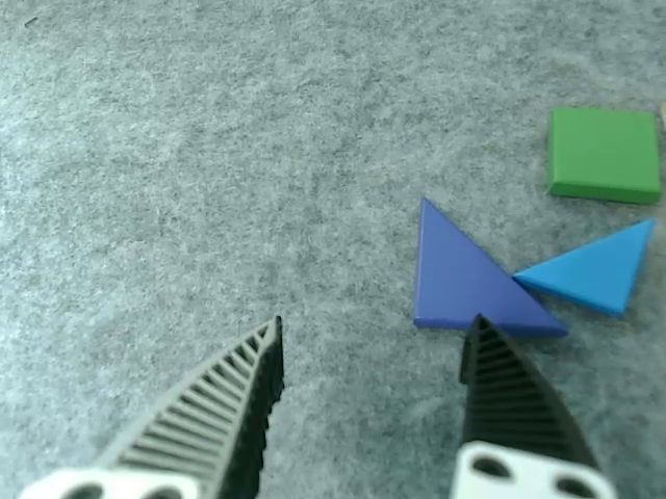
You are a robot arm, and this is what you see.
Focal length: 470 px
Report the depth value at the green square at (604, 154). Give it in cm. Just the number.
14.7

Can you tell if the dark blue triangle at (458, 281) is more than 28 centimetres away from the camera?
no

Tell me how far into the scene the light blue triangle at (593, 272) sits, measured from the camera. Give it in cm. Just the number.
13.4

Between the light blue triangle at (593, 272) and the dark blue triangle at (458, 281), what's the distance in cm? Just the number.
3.7

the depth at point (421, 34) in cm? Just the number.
18.4

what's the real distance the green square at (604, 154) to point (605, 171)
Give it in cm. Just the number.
0.5

